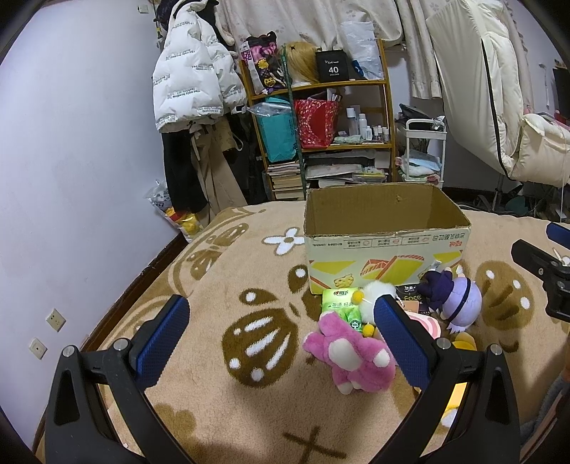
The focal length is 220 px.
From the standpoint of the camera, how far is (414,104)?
3.065ft

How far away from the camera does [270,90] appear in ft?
3.003

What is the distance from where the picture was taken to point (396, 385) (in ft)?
0.619

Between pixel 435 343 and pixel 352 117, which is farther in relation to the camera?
pixel 352 117

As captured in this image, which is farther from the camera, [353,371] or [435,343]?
[353,371]

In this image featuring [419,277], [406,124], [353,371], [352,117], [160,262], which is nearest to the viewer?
[353,371]

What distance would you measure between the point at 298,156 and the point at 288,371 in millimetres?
949

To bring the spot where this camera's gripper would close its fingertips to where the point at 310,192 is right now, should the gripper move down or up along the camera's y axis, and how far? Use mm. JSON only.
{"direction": "up", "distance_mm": 104}

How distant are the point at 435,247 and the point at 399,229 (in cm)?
15.1

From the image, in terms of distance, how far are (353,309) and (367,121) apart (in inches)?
44.04

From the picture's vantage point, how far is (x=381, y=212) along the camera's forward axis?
38.0 cm

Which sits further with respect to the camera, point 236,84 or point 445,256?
point 236,84

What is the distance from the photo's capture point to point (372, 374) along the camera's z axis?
6.92 inches

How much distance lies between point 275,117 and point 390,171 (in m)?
0.640

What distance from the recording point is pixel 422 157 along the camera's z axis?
856mm

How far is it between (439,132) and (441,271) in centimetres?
73.9

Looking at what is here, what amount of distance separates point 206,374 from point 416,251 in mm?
329

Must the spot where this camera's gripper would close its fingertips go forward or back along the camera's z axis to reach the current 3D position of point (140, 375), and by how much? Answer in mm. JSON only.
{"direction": "back", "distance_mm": 78}

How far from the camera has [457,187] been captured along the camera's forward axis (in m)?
1.107

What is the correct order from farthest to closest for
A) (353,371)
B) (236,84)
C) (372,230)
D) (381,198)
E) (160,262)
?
1. (160,262)
2. (236,84)
3. (372,230)
4. (381,198)
5. (353,371)

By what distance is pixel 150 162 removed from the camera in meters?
1.043

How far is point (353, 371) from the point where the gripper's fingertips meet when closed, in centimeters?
15.0

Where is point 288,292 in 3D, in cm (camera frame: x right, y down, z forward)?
(1.0, 9.3, 33.9)

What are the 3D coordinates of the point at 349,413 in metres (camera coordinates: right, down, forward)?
(0.076, 0.202, 0.175)

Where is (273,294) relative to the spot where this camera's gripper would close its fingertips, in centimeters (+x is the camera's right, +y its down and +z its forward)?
(-1.3, 6.2, 20.7)

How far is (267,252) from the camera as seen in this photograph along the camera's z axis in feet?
1.420

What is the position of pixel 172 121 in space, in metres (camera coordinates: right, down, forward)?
(-0.424, -0.430, 0.697)
